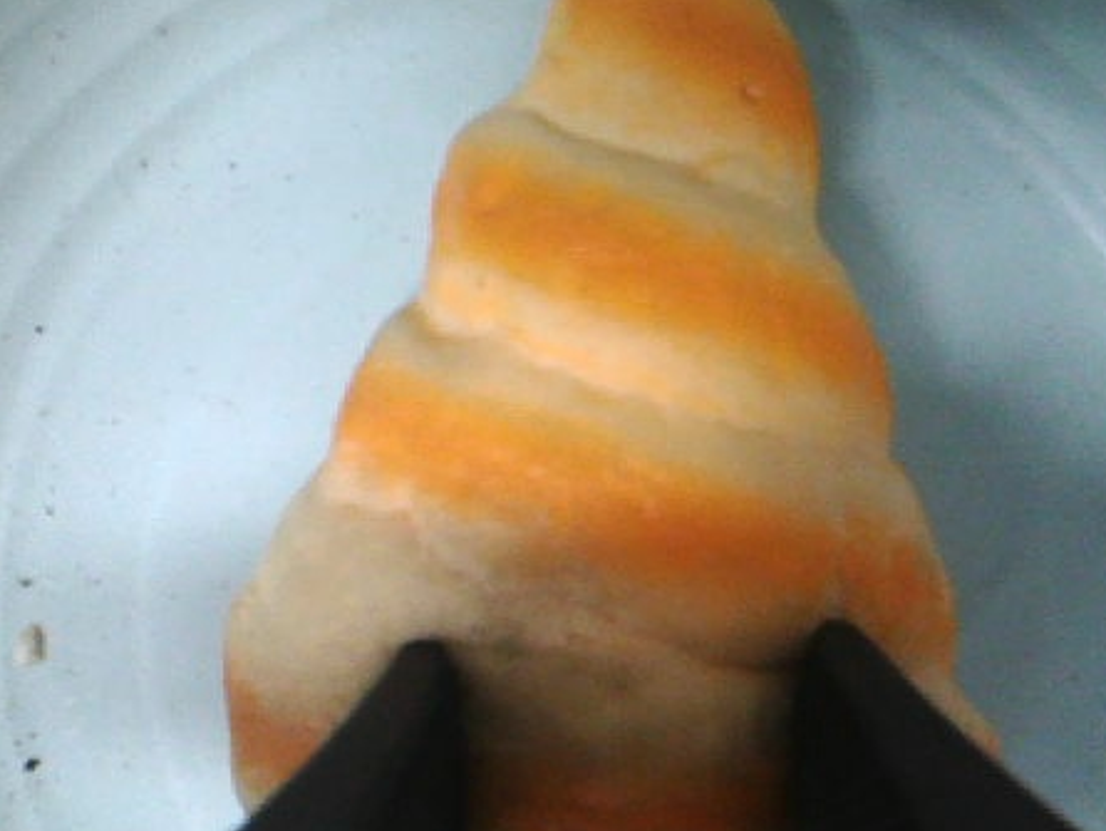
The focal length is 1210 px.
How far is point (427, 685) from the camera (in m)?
0.101
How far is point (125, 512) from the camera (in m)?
0.153
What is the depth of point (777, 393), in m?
0.122
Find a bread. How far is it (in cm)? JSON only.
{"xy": [608, 472], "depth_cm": 11.4}
